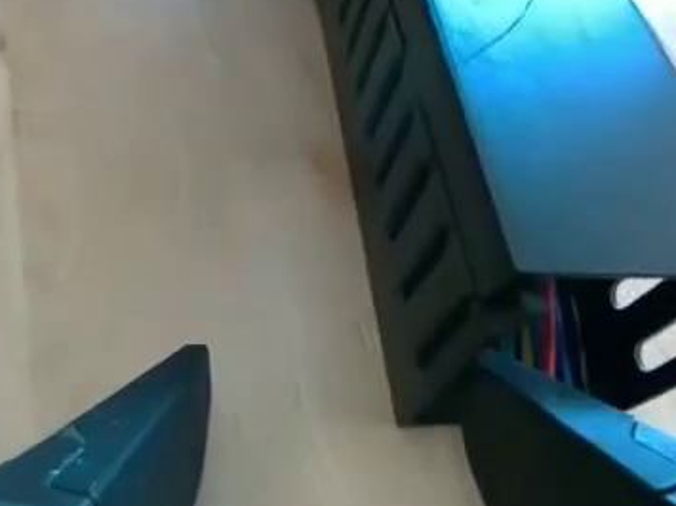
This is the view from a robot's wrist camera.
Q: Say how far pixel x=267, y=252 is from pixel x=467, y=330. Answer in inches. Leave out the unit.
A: 2.2
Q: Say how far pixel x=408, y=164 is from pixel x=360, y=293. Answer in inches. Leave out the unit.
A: 1.3
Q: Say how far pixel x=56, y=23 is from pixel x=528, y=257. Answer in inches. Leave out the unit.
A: 5.6
